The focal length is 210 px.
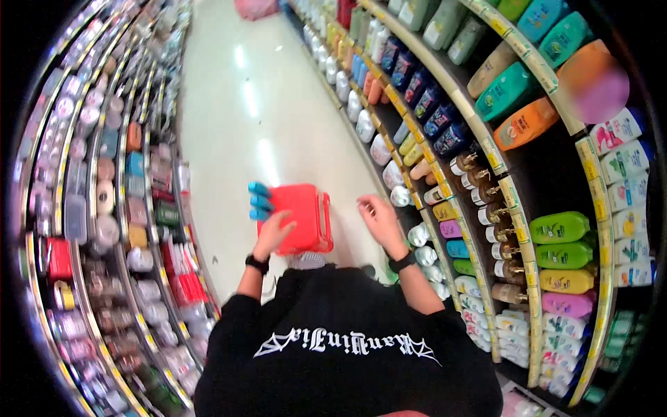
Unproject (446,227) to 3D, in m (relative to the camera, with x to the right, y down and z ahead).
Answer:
(0.511, 0.084, 0.919)

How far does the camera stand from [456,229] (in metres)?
0.866

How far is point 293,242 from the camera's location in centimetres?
95.4

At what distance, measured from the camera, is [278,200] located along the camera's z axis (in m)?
0.958

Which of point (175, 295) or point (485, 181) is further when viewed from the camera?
point (175, 295)

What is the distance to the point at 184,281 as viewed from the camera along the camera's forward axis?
1056 millimetres

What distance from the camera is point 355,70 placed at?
102.8 cm

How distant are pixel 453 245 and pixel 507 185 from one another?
1.798ft

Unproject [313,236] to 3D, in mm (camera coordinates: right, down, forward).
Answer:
(-114, 119, 942)

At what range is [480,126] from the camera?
0.452 metres

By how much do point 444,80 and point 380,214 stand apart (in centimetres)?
45.1

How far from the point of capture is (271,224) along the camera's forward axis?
49.2 cm

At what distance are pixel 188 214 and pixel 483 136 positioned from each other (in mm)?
1797

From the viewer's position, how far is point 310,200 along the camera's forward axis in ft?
3.099

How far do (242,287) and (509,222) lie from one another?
2.730 feet

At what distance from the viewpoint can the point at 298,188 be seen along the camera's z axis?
0.950 metres

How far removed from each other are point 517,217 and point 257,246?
2.196ft

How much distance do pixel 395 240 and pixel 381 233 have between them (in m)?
0.032

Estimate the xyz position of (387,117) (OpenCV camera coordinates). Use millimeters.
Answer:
(394, -745, 1574)
